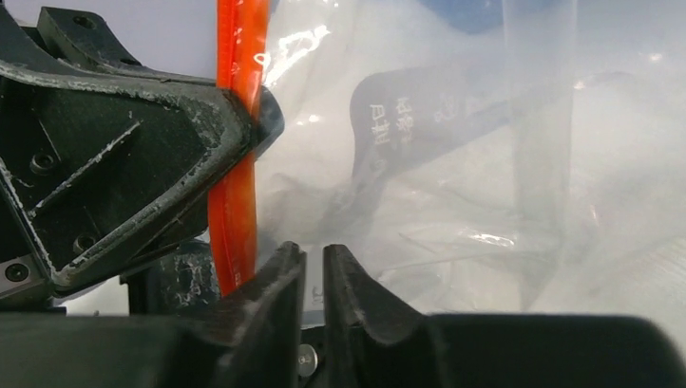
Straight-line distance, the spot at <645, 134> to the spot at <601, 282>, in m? 0.098 m.
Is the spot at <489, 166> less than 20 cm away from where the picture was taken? No.
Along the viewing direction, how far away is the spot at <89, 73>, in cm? 11.4 cm.
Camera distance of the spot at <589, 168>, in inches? 11.2 in.
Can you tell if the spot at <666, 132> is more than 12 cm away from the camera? Yes.
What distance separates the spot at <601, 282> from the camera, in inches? 10.5 in.
